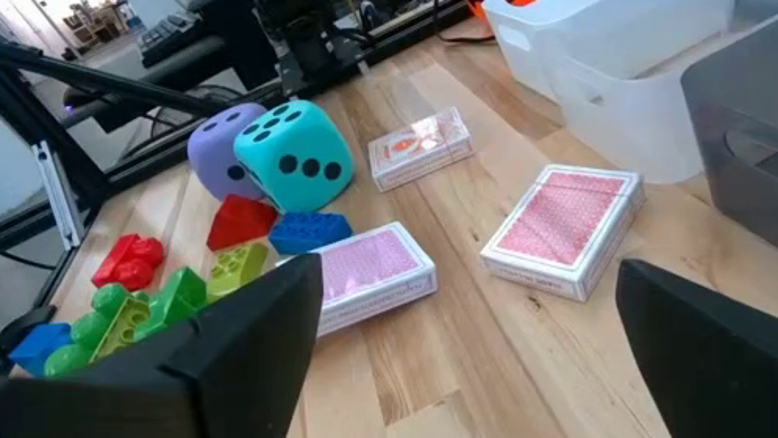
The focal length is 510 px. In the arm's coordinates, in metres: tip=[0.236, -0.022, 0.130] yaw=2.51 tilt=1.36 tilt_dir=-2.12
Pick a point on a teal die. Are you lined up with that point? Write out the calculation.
Teal die: pixel (292, 154)
Spot straight below the gripper: below the picture
Gap right in the picture ≈ -0.165 m
Gap up in the picture ≈ 0.298 m
Picture right, in the arm's axes = (cos(yaw), sin(yaw)) = (cos(2.51), sin(2.51)) = (-0.807, 0.590)
Picture up, in the arm's axes = (-sin(yaw), cos(yaw)) = (-0.590, -0.807)
Move = gap right * picture right + gap up * picture up = -0.165 * (-0.807, 0.590) + 0.298 * (-0.590, -0.807) = (-0.043, -0.338) m
Target = tip + move = (0.236, -0.022) + (-0.043, -0.338) = (0.193, -0.360) m
Distance to move = sqrt((-0.043)^2 + (-0.338)^2) = 0.341 m
Lined up (within 0.02 m)? 0.341 >= 0.02, so no
